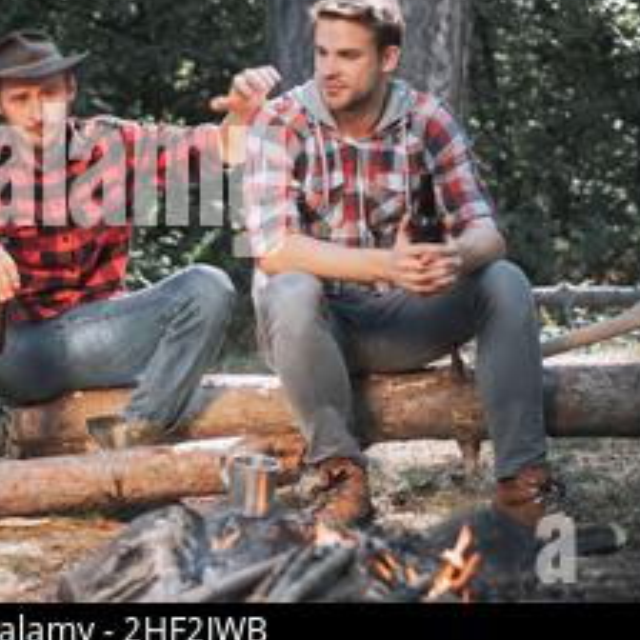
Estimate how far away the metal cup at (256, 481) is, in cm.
448.0
